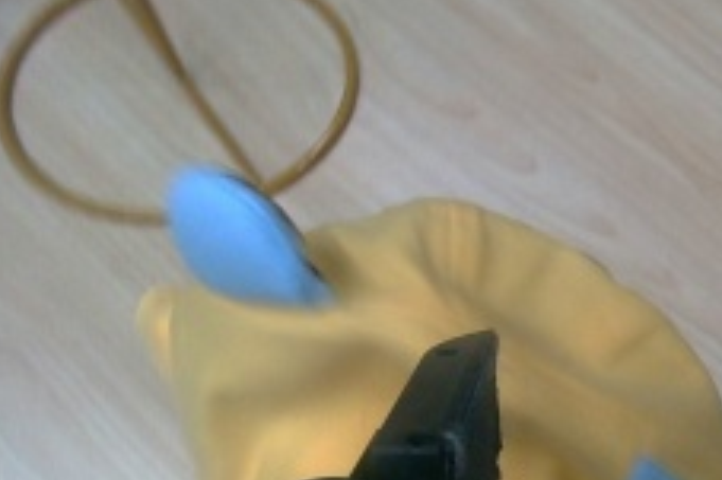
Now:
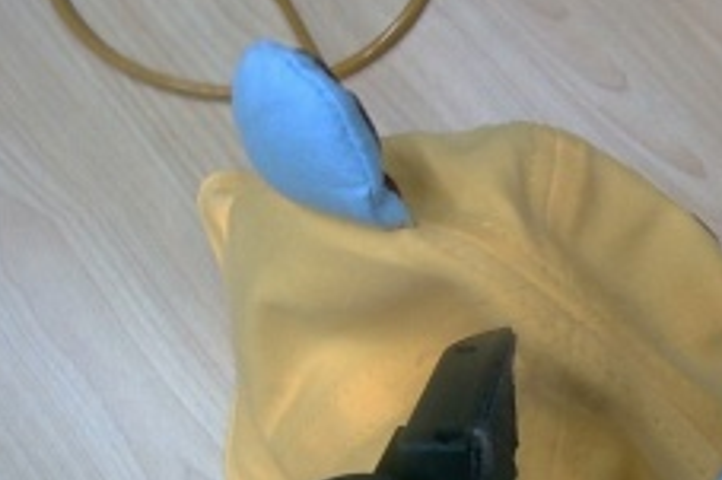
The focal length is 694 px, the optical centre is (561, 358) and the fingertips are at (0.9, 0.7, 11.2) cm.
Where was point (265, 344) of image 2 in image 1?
[219, 433]
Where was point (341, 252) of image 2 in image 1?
[278, 336]
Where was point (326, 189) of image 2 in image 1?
[259, 284]
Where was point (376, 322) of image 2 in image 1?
[318, 394]
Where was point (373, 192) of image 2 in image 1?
[301, 280]
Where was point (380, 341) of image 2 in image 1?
[323, 412]
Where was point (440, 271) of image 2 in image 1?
[367, 338]
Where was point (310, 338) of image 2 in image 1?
[260, 421]
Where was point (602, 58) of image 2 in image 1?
[512, 146]
